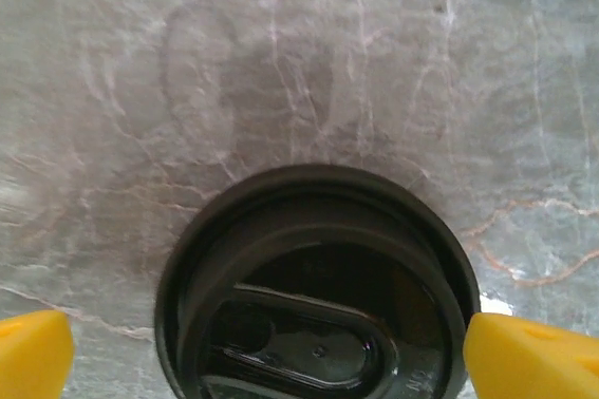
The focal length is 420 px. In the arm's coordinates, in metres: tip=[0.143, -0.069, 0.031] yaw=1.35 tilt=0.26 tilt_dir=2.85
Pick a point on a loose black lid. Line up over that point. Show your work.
Loose black lid: at (319, 305)
Spot straight below the gripper: (267, 316)
Gap right in the image ≈ 0.013 m
Gap up in the image ≈ 0.003 m
Image right, in the arm's axes = (cos(yaw), sin(yaw)) = (cos(1.35), sin(1.35)) = (0.219, 0.976)
Image up, in the arm's axes = (-sin(yaw), cos(yaw)) = (-0.976, 0.219)
Move = gap right × image right + gap up × image up = 0.013 × (0.219, 0.976) + 0.003 × (-0.976, 0.219) = (0.000, 0.013) m
Goal = tip + move = (0.143, -0.069) + (0.000, 0.013) = (0.143, -0.056) m
Distance to move = √(0.000² + 0.013²) = 0.013 m
Lined up already (within 0.02 m)? 0.013 < 0.02, so yes
